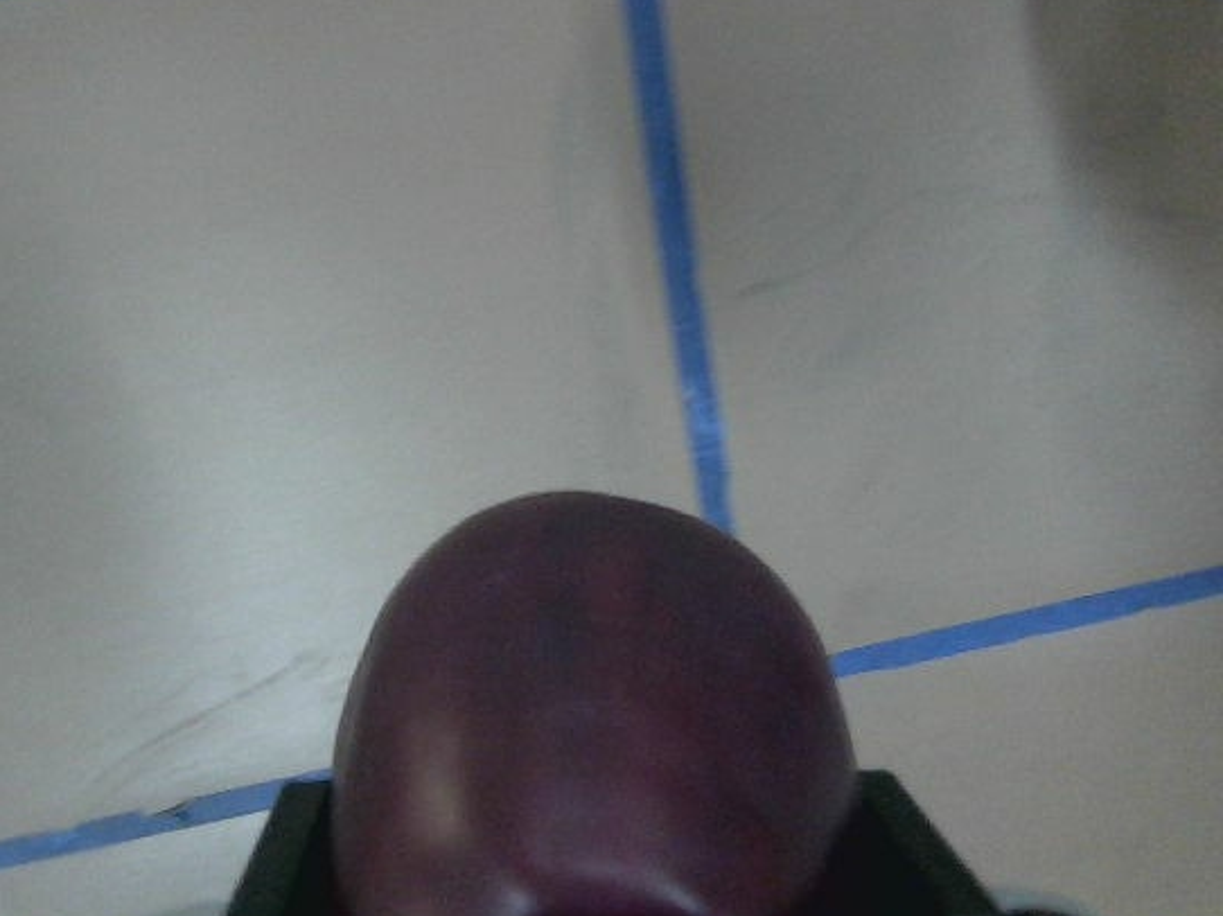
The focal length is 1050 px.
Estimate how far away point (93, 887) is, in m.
0.334
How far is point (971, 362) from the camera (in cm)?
29.6
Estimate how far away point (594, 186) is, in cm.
27.7
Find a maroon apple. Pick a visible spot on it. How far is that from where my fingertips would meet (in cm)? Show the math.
Where the fingertips would meet: at (582, 817), depth ≈ 16.0 cm
Maroon apple: at (599, 772), depth ≈ 10.7 cm
Forward = object depth - fingertip depth = 10.7 - 16.0 = -5.3 cm
Right of the fingertips ≈ -0.2 cm
Down from the fingertips ≈ -2.4 cm
Straight-line distance = sqrt(forward^2 + right^2 + down^2) = sqrt((-5.3)^2 + (-0.2)^2 + (-2.4)^2) = 5.8 cm
